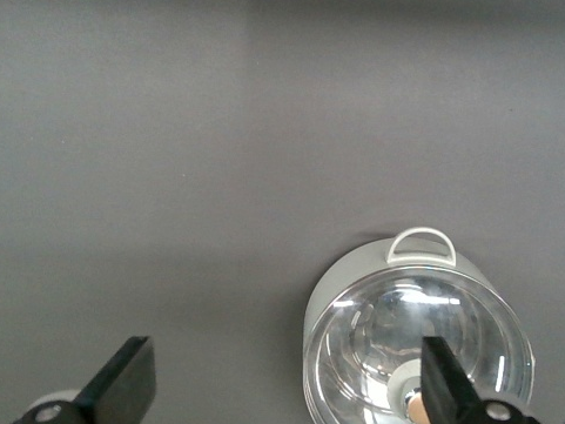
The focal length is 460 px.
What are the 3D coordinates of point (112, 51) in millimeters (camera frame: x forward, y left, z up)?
(575, 214, 203)

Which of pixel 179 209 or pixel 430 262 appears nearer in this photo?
pixel 430 262

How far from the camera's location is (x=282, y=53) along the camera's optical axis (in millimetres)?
556

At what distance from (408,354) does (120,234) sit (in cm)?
40.4

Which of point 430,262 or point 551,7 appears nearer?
point 430,262

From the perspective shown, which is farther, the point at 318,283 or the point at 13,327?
the point at 13,327

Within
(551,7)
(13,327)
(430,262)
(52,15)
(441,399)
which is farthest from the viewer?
(13,327)

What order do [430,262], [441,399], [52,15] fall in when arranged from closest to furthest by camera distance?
[441,399], [430,262], [52,15]

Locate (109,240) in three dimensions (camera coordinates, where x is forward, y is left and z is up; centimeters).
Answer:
(61.5, 22.7, -3.7)

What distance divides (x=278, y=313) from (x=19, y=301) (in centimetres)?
35.4

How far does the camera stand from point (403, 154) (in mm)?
562

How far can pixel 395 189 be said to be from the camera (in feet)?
1.871

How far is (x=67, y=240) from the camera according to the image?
0.620 metres

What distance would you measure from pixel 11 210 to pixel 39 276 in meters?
0.095

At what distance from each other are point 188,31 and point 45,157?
25.0 centimetres

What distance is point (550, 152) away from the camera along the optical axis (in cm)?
54.5

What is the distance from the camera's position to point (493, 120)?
54.6 cm

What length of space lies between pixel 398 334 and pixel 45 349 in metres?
0.479

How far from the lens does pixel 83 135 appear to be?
0.596 metres

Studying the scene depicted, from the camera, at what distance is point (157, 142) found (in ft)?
1.930

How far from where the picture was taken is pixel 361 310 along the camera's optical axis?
557 millimetres

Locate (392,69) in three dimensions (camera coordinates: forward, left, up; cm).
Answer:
(54.7, -13.7, 17.6)

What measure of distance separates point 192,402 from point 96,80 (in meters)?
0.447
